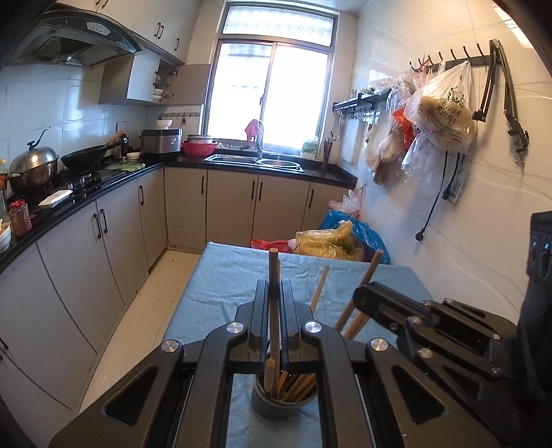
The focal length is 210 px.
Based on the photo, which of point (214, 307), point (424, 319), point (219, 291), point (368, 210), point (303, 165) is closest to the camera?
point (424, 319)

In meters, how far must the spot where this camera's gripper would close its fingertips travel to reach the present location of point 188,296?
0.35

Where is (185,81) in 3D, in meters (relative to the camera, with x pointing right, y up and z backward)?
(-0.840, 1.417, -1.510)

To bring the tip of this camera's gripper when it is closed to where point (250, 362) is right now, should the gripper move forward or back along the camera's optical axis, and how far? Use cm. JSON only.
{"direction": "back", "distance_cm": 6.4}

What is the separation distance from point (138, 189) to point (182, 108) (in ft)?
3.53

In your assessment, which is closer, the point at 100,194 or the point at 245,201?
the point at 100,194

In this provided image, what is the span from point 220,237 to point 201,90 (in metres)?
1.39

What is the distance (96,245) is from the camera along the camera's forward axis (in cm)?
74.0

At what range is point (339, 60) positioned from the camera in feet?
4.82

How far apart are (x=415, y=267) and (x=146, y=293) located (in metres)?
1.57

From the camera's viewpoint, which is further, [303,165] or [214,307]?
[303,165]

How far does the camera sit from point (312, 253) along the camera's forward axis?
92.3 cm

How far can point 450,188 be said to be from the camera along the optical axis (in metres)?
0.56

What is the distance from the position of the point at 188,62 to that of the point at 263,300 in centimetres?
226.4

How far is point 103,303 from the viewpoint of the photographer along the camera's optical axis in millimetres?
790

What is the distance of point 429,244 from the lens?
0.68 metres

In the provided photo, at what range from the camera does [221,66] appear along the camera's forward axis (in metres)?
1.59

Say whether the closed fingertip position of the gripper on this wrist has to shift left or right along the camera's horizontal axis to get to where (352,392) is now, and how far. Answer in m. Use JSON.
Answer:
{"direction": "right", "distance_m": 0.023}

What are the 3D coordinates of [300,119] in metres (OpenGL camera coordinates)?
(0.253, 1.075, -1.834)

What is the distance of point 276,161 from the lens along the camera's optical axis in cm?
172.4

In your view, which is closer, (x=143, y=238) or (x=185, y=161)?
(x=143, y=238)

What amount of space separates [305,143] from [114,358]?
2213 mm

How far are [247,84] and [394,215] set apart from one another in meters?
1.77

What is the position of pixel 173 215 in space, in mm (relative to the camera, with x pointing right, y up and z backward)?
(-810, 123, -1564)

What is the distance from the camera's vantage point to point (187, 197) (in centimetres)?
149.8

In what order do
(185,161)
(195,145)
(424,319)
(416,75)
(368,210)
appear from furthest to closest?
(195,145)
(185,161)
(368,210)
(416,75)
(424,319)

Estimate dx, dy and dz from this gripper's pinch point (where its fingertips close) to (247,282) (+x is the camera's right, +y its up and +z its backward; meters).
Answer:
(-0.062, -0.087, -0.360)
